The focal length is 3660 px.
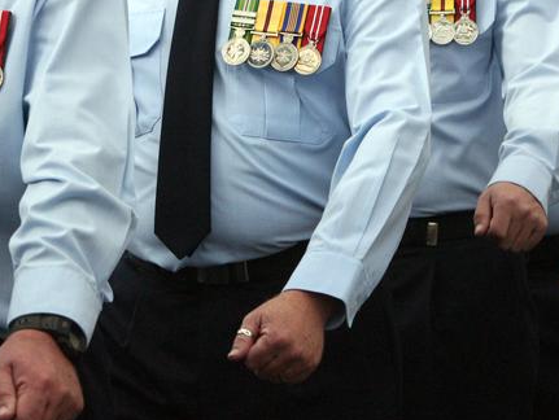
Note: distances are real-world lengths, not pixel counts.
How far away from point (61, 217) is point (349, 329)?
2.31 metres

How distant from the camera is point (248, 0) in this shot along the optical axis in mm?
8036

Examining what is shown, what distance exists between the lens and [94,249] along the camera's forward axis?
223 inches

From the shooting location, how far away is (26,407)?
5041mm

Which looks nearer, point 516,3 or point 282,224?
point 282,224

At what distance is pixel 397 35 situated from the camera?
302 inches

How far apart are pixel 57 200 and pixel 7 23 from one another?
1.93 feet

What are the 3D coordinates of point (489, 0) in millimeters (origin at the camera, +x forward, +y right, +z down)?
(9388, 538, -537)

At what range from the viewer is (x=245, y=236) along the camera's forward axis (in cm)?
776

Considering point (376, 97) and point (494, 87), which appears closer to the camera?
point (376, 97)

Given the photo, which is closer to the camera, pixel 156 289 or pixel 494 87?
pixel 156 289

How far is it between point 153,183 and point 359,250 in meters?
1.01

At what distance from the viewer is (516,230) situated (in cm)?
800

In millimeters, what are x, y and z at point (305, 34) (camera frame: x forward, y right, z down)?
(7858, 56, -377)

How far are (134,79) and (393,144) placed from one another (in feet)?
3.52

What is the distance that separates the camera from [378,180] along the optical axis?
7.16 m

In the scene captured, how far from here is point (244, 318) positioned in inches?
289

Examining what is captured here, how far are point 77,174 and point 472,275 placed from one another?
3.83 metres

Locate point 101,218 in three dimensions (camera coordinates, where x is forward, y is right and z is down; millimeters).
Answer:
(5731, -278, 13)

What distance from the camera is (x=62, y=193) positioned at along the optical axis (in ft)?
18.5

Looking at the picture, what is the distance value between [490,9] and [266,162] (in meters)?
1.74
